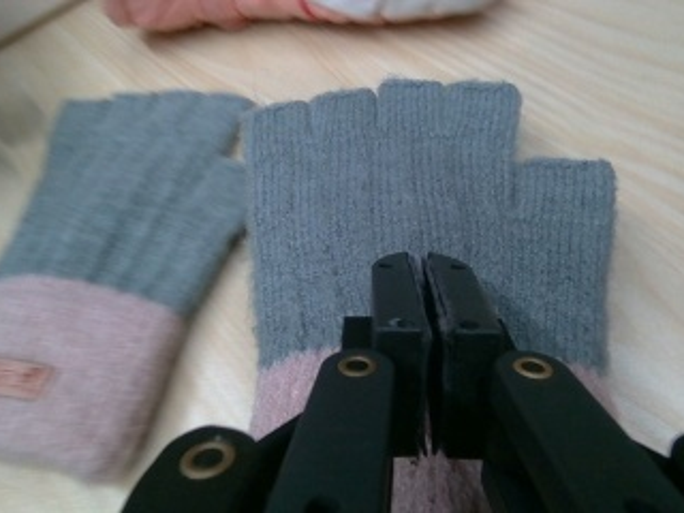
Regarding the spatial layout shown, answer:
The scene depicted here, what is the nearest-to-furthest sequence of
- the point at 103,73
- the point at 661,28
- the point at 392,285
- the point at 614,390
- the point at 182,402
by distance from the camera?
the point at 392,285
the point at 614,390
the point at 182,402
the point at 661,28
the point at 103,73

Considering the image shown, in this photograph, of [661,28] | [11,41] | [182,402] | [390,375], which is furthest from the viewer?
[11,41]

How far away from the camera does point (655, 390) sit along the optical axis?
124 millimetres

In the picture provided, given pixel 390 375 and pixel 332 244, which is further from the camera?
pixel 332 244

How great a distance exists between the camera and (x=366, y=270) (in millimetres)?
129

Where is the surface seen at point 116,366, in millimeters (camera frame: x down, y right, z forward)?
(34, -70, 148)

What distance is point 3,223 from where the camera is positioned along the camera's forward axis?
8.22 inches

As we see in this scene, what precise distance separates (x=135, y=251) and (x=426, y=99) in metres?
0.12

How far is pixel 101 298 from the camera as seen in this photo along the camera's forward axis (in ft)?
0.53

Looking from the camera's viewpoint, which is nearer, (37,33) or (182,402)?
(182,402)

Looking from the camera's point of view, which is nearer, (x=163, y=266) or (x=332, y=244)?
(x=332, y=244)

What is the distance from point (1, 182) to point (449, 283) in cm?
22.4

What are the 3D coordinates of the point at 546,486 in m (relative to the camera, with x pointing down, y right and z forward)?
(0.026, 0.023, 0.051)

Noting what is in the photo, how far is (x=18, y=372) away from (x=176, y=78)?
0.498ft

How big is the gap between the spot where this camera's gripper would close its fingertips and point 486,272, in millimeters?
27

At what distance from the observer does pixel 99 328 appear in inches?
6.09

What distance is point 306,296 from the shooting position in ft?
0.42

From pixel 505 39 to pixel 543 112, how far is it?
4.6 cm

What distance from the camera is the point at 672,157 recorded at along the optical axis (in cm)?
15.6

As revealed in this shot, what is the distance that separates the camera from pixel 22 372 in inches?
5.79

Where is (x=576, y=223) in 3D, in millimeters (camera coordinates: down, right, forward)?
(-9, 65, 124)

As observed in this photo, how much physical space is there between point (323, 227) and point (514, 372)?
3.31 inches

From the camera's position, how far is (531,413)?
0.06m

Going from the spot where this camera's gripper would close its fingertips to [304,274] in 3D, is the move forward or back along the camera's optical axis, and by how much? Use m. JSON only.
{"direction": "forward", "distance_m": 0.022}

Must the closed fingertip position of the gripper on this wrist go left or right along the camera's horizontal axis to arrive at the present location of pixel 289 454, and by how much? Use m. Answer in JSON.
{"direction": "left", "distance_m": 0.022}

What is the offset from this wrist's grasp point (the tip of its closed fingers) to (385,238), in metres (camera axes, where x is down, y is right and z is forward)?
(-0.014, -0.003, 0.022)

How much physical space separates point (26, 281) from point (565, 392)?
6.83 inches
